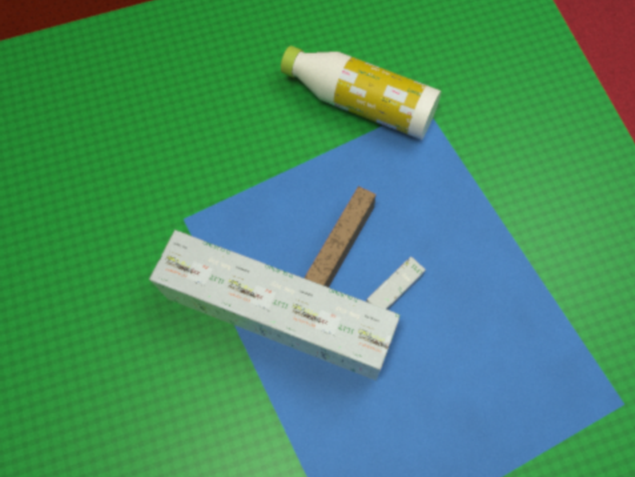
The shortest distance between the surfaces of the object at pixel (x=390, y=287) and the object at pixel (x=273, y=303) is 0.6 centimeters.
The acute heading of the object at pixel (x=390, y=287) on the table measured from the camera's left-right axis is 44 degrees.
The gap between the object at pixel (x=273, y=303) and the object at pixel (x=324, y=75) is 19.7 centimeters.
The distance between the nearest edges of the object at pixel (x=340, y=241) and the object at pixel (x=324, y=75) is 8.2 centimeters.
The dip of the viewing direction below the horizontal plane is 69 degrees.
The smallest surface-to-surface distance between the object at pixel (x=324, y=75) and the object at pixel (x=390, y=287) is 13.0 centimeters.
